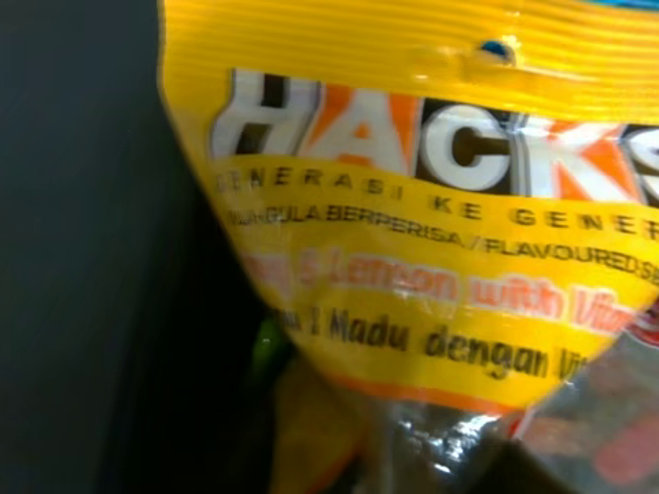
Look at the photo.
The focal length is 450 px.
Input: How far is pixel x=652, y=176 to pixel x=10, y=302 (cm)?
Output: Approximately 15.3 cm.
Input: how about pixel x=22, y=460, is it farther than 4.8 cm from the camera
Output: Yes.
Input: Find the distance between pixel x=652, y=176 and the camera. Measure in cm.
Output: Roughly 7.5 cm.
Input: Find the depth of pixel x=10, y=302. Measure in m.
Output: I'd say 0.123 m.
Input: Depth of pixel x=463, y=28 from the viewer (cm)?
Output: Around 7.7 cm.
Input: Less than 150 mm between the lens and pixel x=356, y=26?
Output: Yes.
